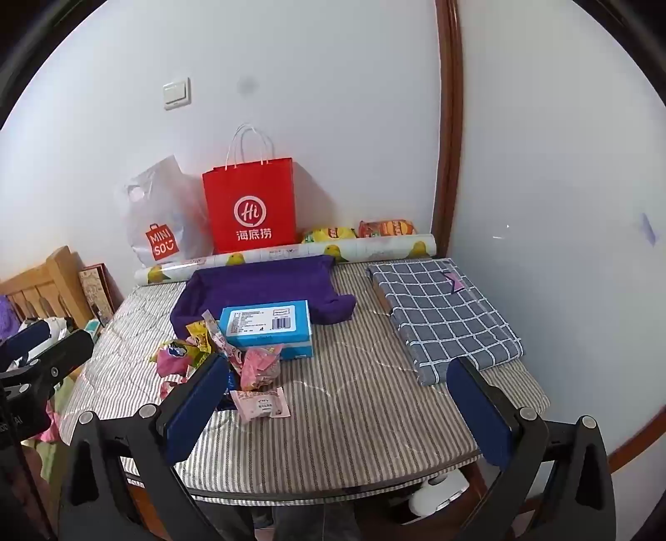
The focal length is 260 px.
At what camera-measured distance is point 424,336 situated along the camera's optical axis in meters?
0.412

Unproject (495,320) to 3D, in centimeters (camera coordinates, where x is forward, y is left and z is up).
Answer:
(44.2, -31.5, -7.4)

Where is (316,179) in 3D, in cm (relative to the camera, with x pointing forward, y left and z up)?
(70.4, 6.5, 30.2)

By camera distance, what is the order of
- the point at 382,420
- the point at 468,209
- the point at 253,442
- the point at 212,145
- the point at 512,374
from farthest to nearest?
the point at 468,209 → the point at 212,145 → the point at 512,374 → the point at 382,420 → the point at 253,442

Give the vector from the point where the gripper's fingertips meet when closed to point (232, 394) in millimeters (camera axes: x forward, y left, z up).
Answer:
(179, 148, -117)

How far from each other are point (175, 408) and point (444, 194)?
0.854 m

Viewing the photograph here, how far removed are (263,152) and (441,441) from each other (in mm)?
761

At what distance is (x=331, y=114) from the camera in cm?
60.0

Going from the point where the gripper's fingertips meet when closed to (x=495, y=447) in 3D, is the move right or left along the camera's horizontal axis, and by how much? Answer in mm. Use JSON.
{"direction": "right", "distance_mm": 49}

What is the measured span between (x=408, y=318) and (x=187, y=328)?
395mm

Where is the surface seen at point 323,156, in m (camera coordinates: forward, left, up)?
(0.668, 0.042, 0.363)

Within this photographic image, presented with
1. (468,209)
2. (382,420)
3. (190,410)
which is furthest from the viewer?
(468,209)

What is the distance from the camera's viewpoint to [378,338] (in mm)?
449

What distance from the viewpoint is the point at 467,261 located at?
718 mm

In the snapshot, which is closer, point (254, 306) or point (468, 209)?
point (254, 306)

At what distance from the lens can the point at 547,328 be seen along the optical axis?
1.331 ft

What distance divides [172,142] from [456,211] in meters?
0.902

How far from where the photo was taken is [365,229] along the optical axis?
761mm

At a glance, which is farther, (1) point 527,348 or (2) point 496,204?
(2) point 496,204

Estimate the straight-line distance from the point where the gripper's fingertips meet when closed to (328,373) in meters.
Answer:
0.275

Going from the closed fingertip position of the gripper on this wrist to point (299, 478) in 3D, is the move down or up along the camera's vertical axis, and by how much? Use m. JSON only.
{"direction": "down", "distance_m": 0.200}

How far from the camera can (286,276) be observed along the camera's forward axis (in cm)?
61.9

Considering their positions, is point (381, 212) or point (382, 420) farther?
point (381, 212)

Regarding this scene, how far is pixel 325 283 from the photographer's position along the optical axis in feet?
1.810

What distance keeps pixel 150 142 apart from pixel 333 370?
0.793 meters

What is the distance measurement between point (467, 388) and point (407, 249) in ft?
2.073

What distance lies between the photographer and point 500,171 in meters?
0.499
